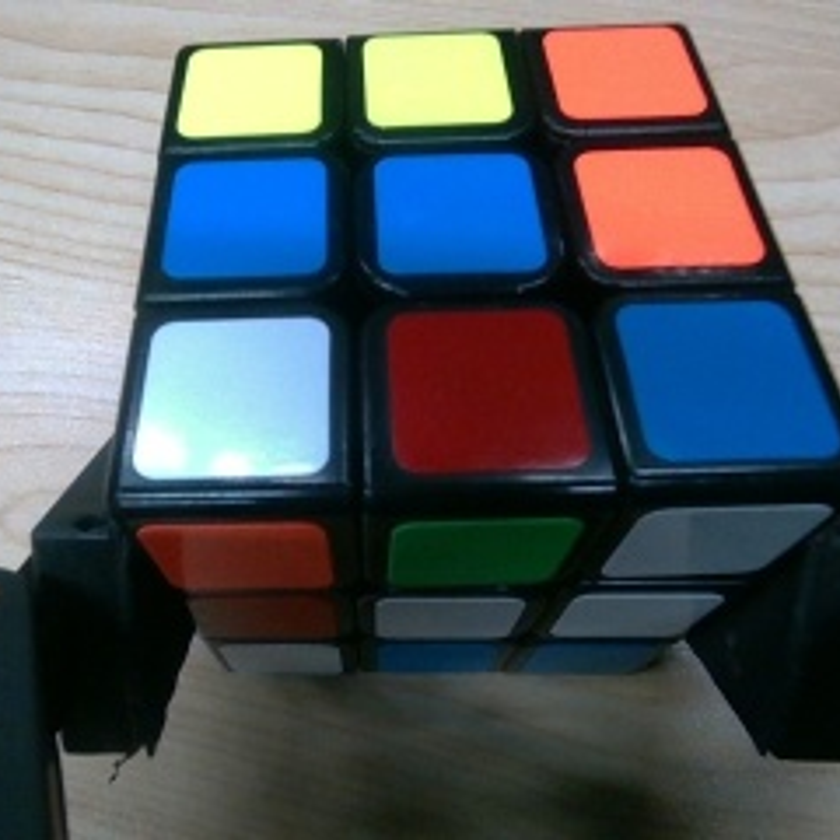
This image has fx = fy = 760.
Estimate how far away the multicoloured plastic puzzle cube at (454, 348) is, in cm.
6.0
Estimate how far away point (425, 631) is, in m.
0.078
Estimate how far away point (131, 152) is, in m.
0.158
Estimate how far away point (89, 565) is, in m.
0.065
